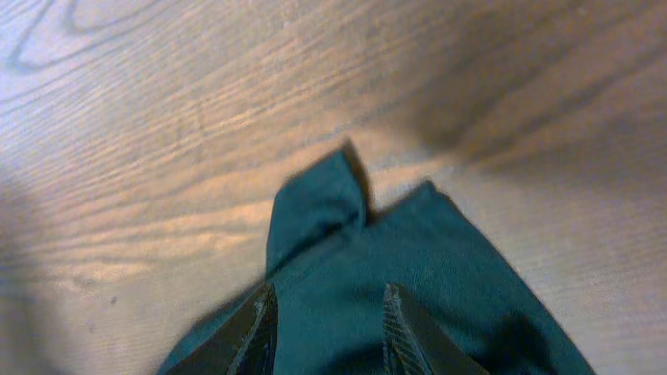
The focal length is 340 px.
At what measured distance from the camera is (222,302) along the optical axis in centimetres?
24.4

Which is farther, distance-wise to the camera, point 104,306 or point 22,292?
point 22,292

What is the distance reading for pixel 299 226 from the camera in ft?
0.720

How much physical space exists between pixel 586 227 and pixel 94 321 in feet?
1.214

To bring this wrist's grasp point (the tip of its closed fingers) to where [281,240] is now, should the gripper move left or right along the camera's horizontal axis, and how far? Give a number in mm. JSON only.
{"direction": "left", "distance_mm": 32}

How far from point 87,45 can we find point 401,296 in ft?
1.194

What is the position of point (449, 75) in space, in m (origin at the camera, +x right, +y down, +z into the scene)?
(0.068, -0.063, 0.191)

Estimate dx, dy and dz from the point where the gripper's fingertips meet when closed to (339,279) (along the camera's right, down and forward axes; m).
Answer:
(0.006, 0.025, 0.120)

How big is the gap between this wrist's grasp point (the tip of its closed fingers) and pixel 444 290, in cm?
11.5

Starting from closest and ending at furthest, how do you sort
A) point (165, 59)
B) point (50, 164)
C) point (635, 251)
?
1. point (635, 251)
2. point (165, 59)
3. point (50, 164)

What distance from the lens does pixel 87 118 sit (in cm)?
30.4

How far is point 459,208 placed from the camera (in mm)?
187

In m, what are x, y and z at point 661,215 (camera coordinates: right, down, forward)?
(0.153, 0.013, 0.155)

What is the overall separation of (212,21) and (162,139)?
0.326 feet

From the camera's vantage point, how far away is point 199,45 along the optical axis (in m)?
0.258

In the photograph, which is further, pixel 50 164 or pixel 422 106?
pixel 50 164

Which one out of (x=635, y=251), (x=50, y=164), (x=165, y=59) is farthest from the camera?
(x=50, y=164)

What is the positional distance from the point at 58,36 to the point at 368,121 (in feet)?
1.061

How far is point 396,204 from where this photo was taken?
0.200 m

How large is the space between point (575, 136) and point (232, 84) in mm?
215

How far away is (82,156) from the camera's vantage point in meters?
0.304

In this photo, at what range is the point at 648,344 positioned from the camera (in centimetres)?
15.6

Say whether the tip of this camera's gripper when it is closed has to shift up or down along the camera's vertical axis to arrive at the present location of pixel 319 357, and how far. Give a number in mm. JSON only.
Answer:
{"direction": "down", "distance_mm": 77}

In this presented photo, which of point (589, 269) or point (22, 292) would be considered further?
point (22, 292)

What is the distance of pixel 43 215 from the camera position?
323mm

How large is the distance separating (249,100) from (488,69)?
0.154m

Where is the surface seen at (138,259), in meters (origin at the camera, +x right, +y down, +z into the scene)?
(-0.158, 0.061, 0.276)
